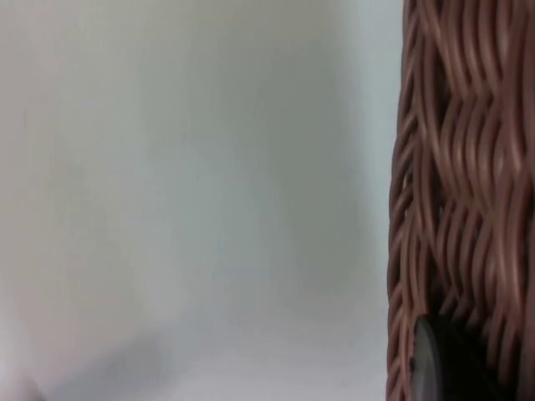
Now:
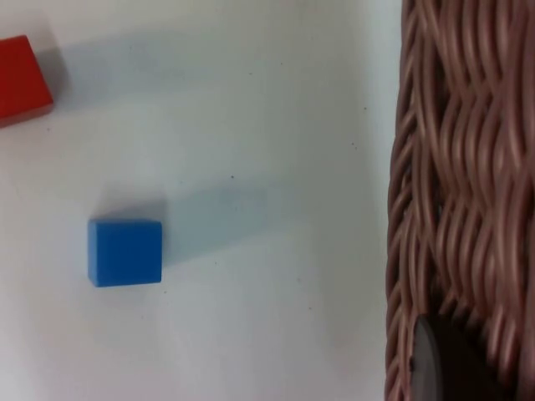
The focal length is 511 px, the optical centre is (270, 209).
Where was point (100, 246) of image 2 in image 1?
out of view
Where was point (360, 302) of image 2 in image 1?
out of view
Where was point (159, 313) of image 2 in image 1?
out of view
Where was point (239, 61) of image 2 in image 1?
[219, 346]
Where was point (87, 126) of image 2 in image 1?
out of view
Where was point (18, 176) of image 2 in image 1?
out of view
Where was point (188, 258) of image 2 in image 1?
out of view
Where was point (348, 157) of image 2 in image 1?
out of view
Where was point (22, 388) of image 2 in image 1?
out of view
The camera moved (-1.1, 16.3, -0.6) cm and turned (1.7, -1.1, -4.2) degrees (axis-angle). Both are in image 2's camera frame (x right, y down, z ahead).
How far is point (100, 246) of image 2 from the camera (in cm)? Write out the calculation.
In image 1: out of view, so can't triangulate
Depth ≈ 22.5 cm
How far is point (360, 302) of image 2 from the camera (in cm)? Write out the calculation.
In image 1: out of view, so can't triangulate
Depth ≈ 31.9 cm
